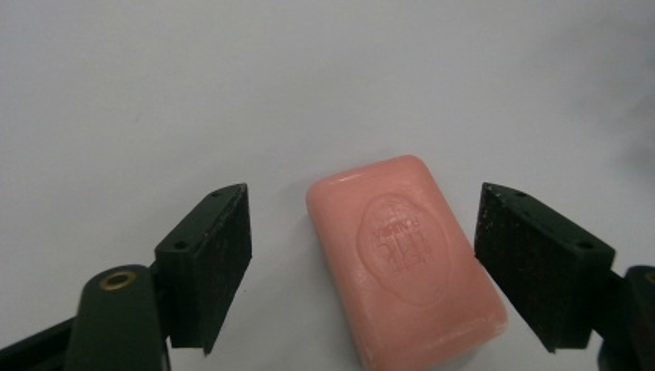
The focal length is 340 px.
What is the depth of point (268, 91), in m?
0.189
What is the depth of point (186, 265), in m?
0.066
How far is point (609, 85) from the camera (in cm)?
19.7
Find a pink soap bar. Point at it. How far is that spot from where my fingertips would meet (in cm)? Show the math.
Where the fingertips would meet: at (358, 204), depth ≈ 11.2 cm
Pink soap bar: at (422, 302), depth ≈ 11.2 cm
Ahead = object depth − fingertip depth = 11.2 − 11.2 = 0.0 cm
Right of the fingertips ≈ 2.2 cm
Down from the fingertips ≈ 3.3 cm
Distance = √(ahead² + right² + down²) = √(0.0² + 2.2² + 3.3²) = 4.0 cm
